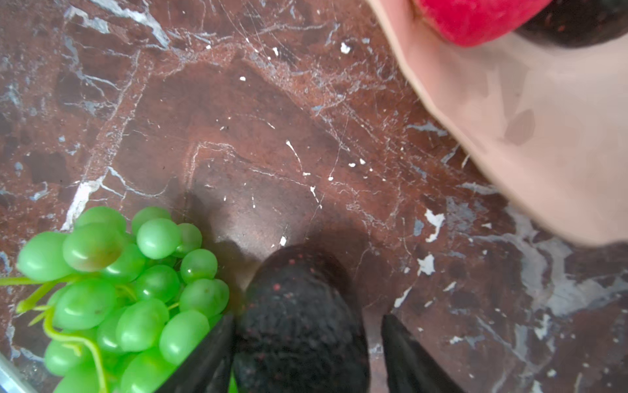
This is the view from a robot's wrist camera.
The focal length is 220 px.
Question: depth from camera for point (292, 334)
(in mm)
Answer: 76 millimetres

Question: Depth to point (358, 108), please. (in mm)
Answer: 131 millimetres

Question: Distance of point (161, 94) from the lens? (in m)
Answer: 0.144 metres

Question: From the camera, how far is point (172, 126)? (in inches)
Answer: 5.6 inches

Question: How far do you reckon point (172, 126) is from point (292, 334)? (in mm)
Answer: 137 millimetres

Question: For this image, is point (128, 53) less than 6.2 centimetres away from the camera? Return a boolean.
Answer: false

